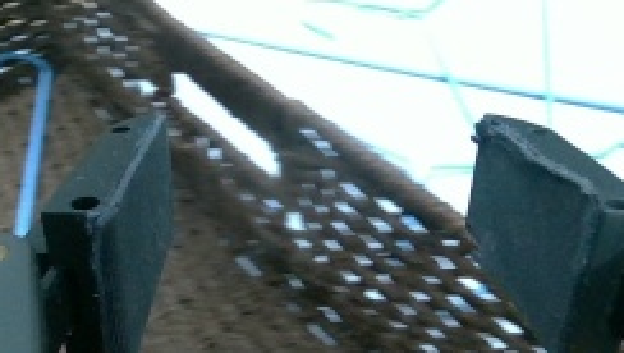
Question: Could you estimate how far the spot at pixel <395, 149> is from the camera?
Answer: Its depth is about 36.1 cm.

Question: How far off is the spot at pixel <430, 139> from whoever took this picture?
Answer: Maybe 37.0 cm.

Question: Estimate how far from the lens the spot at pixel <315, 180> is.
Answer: The spot at pixel <315, 180> sits about 22.0 cm away.

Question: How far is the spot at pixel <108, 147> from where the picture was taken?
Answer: Its depth is about 9.5 cm.

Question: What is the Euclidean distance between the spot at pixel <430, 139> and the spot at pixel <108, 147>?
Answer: ~29.7 cm

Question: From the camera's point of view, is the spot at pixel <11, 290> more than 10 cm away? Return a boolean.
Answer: false

